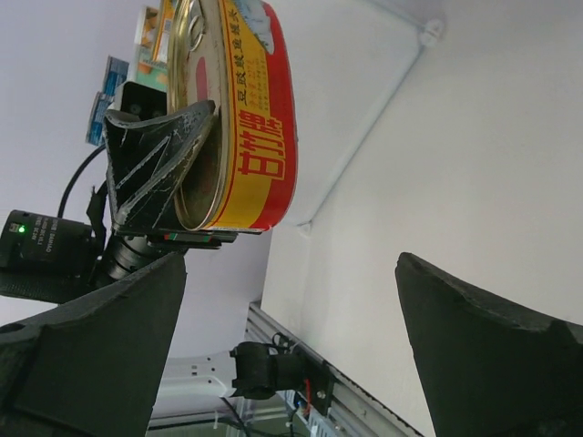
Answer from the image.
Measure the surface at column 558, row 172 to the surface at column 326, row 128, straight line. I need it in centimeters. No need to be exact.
32 cm
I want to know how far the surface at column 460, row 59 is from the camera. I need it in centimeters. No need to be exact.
45 cm
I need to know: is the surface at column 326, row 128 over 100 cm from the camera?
Nope
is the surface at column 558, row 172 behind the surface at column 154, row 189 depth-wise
Yep
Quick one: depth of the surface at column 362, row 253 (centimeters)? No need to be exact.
57 cm
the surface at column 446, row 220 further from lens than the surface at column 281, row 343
Nope
